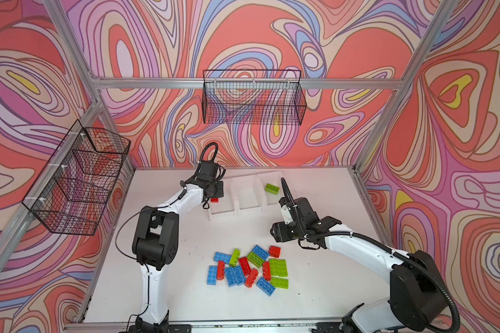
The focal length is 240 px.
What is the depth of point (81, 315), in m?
0.829
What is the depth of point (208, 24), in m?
0.807
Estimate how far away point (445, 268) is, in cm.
75.4
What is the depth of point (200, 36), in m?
0.831
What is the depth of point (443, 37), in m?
0.774
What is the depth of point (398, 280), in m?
0.439
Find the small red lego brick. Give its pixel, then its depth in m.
(273, 251), 0.928 m
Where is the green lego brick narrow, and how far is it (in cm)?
(236, 252), 91.0 cm
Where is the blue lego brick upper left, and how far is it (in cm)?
(225, 258), 90.8 cm
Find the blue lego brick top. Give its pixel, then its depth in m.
(262, 253), 0.918 m
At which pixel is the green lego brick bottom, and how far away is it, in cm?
(277, 282), 85.2 cm
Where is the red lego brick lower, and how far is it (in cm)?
(250, 278), 84.8 cm
